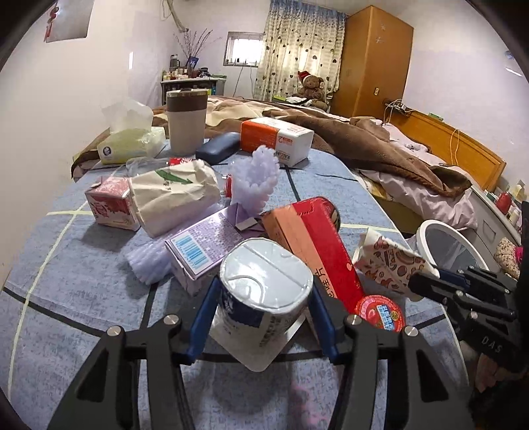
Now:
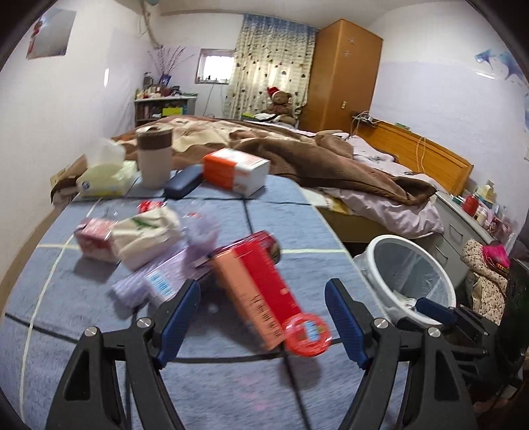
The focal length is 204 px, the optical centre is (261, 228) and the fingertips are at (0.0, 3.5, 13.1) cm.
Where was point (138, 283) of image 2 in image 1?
[159, 252]
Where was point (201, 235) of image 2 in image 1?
[254, 184]
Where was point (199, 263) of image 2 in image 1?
[244, 226]
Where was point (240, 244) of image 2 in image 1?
[298, 204]
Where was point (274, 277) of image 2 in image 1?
[340, 246]
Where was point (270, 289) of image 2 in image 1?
[335, 262]
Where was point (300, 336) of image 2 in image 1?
[376, 324]
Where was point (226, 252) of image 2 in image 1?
[284, 208]
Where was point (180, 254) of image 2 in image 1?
[218, 213]
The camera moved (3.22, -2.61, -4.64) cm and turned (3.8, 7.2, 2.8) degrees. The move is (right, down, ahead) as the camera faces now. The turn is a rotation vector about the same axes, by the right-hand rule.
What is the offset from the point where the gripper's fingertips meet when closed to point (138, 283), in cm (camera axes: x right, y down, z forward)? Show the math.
Match in image 1: (159, 252)
Lens distortion: too large to triangulate
Depth by eye: about 18.8 cm
Right of the camera: about -13.6 cm
Down from the camera: about 6.0 cm
From the fingertips = (right, down, depth) - fingertips = (-13.6, 6.0, 18.8) - (0.0, 3.5, 13.1) = (-13.6, 2.5, 5.7) cm
Between the fingers? no
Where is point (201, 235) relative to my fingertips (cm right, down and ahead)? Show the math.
Match in image 1: (254, 184)
Lens distortion: small
Without the rotation = (254, 184) rotated by (-3.8, -7.2, -2.8) degrees = (227, 199)
Disparity in y = 199 - 235 = -36 px
Pixels from centre = 199 - 228 = -29 px
Depth = (focal length * move down - pixels from centre * move ahead) / disparity = (204 * (-2.61) - (-29) * (-4.64)) / (-36) = (-532.44 - 134.56) / (-36) = -667 / (-36) = 18.5 cm
Right of the camera: about -5.6 cm
Down from the camera: about 0.6 cm
From the fingertips = (right, down, depth) - fingertips = (-5.6, 0.6, 18.5) - (0.0, 3.5, 13.1) = (-5.6, -2.9, 5.4) cm
Between the fingers? no
